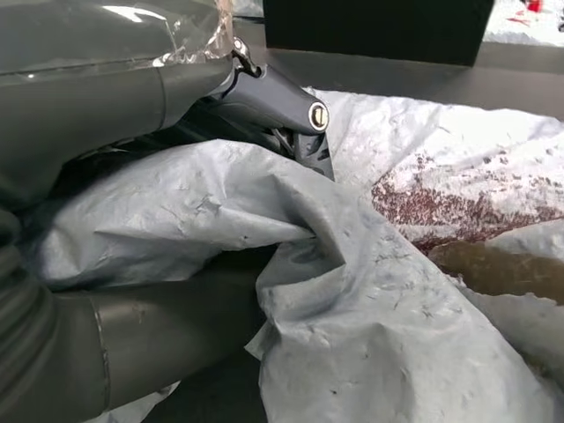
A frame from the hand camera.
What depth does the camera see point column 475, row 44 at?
Around 21.2 cm.
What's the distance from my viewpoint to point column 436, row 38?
It's roughly 21.7 cm from the lens.
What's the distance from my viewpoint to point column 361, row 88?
Around 21.5 cm.
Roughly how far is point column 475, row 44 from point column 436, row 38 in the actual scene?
The distance is about 2.1 cm.
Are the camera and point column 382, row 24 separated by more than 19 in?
No
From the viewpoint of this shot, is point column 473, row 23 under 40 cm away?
Yes
